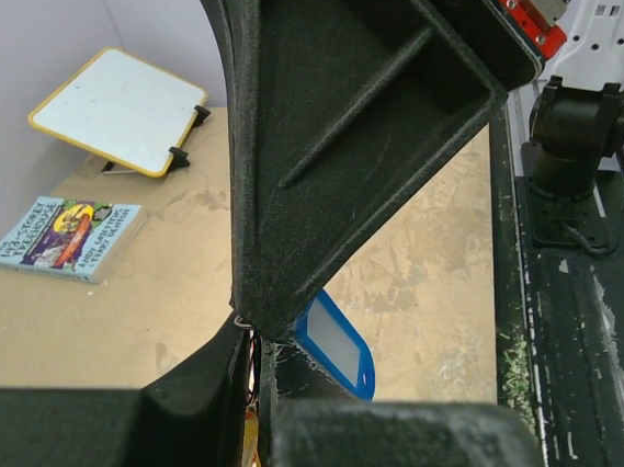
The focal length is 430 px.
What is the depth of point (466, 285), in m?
0.456
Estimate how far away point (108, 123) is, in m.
0.689
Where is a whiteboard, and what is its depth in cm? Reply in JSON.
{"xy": [123, 110], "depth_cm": 72.4}
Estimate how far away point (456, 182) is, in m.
0.577
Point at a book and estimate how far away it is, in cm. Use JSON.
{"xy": [65, 238], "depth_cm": 60.5}
